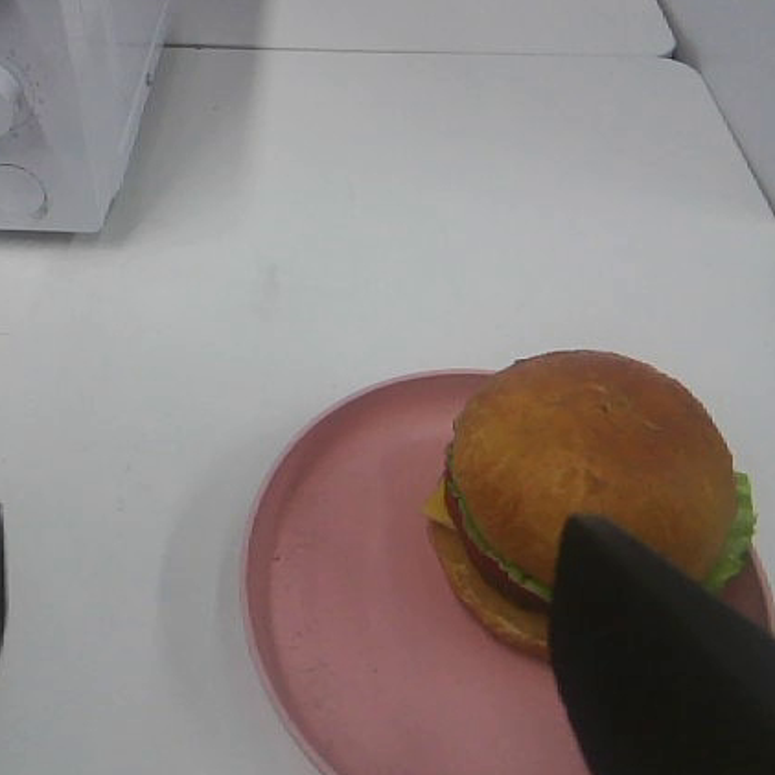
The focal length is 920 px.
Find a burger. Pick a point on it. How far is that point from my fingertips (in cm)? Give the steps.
Where the fingertips would meet: at (291, 572), depth: about 12.0 cm
Burger: at (569, 431), depth: about 31.9 cm
Ahead = object depth - fingertip depth = 31.9 - 12.0 = 19.9 cm
Right of the fingertips: about 9.6 cm
Down from the fingertips: about 0.3 cm
Distance = sqrt(ahead^2 + right^2 + down^2) = sqrt(19.9^2 + 9.6^2 + 0.3^2) = 22.1 cm
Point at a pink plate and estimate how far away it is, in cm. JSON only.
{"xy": [405, 702], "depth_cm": 34.3}
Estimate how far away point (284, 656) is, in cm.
35.5
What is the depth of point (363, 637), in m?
0.36
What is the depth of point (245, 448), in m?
0.43
